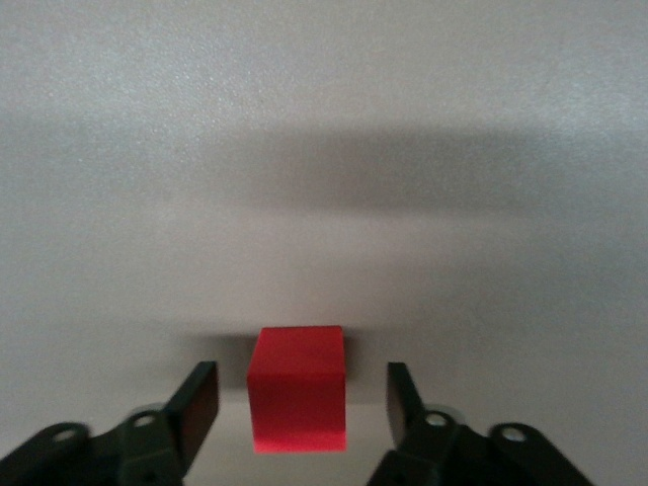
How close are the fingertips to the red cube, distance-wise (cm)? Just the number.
2.9
